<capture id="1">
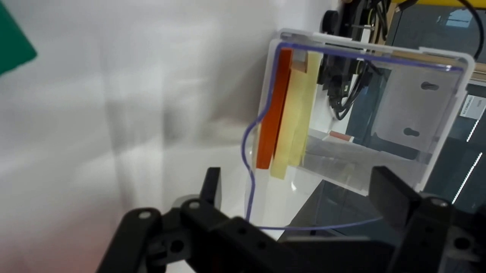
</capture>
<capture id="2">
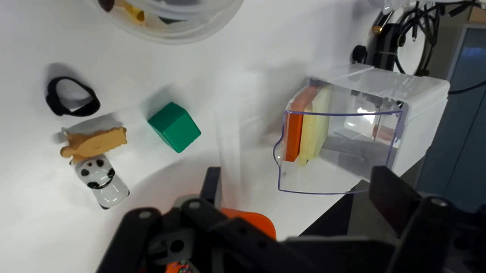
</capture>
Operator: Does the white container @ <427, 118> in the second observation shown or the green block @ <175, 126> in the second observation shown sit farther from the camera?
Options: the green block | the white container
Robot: the white container
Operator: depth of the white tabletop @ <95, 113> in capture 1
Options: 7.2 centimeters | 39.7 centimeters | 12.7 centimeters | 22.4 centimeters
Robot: 12.7 centimeters
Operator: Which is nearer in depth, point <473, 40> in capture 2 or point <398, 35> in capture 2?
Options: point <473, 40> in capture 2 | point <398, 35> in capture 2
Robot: point <398, 35> in capture 2
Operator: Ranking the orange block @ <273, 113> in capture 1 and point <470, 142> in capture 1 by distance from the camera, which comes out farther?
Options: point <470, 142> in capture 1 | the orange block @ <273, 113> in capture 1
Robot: point <470, 142> in capture 1
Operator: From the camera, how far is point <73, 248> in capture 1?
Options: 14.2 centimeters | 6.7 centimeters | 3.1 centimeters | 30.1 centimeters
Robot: 14.2 centimeters
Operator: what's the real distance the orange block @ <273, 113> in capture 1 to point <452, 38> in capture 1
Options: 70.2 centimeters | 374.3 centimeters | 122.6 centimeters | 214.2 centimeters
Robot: 374.3 centimeters
